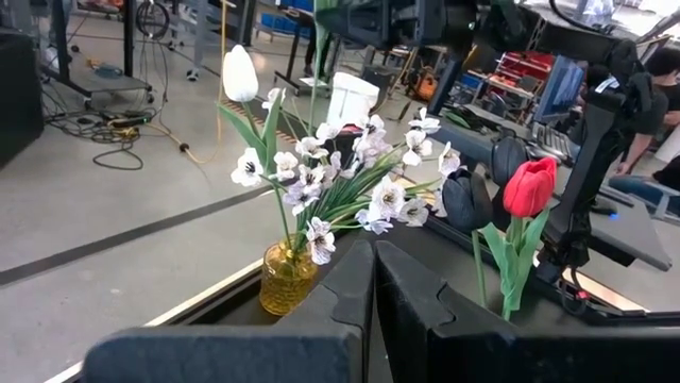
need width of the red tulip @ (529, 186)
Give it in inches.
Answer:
Roughly 1.3 in.
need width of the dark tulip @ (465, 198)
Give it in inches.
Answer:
Roughly 1.3 in.
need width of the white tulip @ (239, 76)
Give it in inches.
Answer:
Roughly 1.2 in.
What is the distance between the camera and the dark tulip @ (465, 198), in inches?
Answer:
I'd say 9.9 in.
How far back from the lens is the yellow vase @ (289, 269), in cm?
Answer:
Roughly 43.6 cm from the viewpoint.
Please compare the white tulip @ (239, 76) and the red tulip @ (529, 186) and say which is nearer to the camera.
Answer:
I'd say the red tulip.
